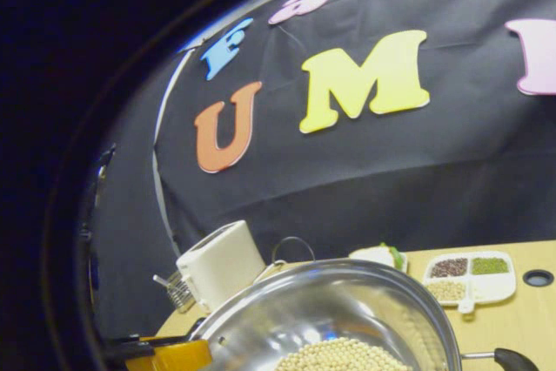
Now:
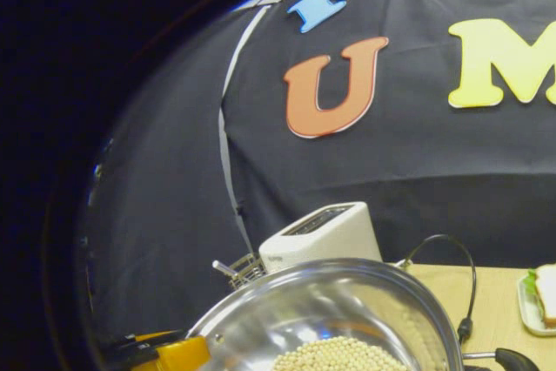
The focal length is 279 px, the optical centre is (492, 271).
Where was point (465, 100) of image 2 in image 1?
[311, 126]
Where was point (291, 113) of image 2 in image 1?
[200, 153]
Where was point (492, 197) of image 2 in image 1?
[337, 200]
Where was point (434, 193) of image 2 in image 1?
[298, 204]
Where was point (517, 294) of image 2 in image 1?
hidden
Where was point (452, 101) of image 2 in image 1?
[302, 128]
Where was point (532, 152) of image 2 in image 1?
[362, 158]
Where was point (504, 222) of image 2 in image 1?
[350, 219]
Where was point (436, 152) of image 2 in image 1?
[295, 171]
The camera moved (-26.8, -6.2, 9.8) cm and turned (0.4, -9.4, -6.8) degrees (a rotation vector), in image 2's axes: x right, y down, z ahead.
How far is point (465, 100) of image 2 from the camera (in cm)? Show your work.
Match in image 1: (311, 126)
Lens distortion: too large to triangulate
Estimated depth ≈ 48.8 cm
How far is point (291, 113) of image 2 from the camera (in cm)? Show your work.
Match in image 1: (200, 153)
Lens distortion: too large to triangulate
Estimated depth ≈ 44.6 cm
